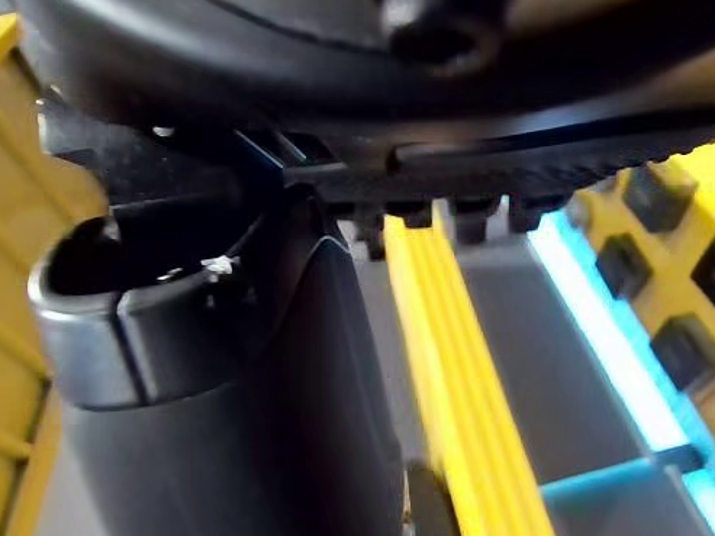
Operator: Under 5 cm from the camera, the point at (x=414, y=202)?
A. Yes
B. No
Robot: B. No
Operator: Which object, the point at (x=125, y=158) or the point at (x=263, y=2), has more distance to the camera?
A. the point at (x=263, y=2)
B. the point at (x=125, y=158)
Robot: B. the point at (x=125, y=158)
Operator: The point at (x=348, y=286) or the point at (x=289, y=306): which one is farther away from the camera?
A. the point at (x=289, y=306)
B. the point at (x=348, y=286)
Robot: B. the point at (x=348, y=286)
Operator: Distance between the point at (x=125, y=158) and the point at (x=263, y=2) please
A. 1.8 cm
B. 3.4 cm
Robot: B. 3.4 cm
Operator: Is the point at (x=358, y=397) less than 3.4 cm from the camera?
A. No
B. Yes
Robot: A. No
